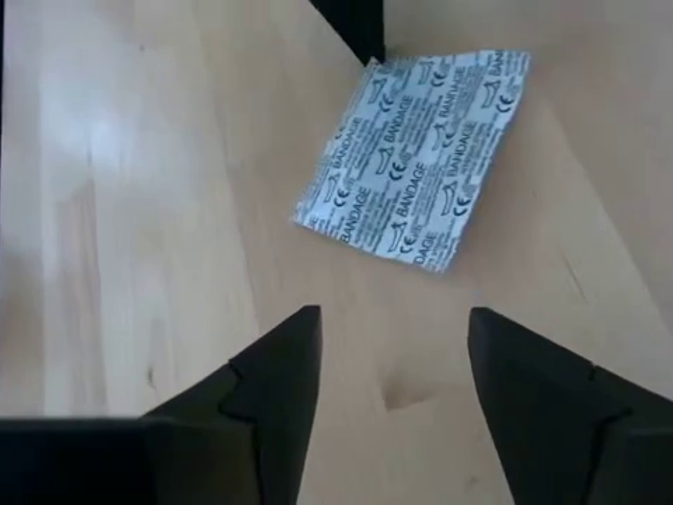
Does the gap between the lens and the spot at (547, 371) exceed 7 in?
No.
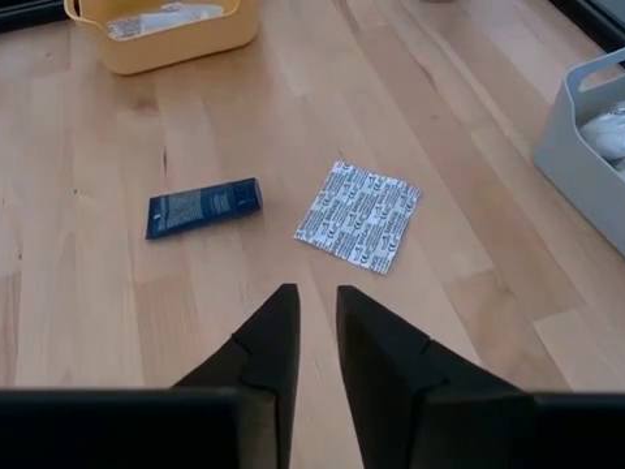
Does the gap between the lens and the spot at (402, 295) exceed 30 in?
No.
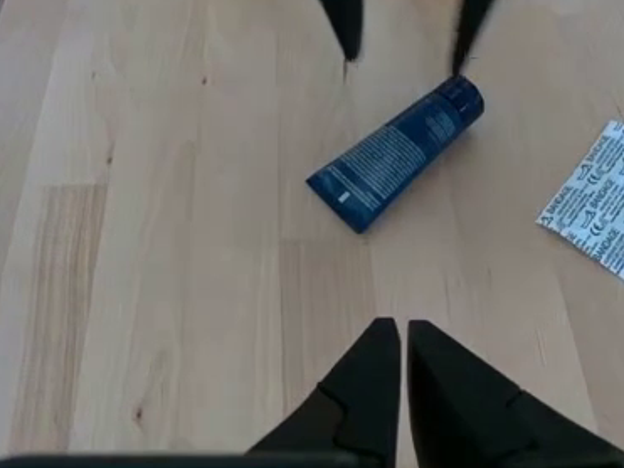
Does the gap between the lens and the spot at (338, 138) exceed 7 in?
Yes.
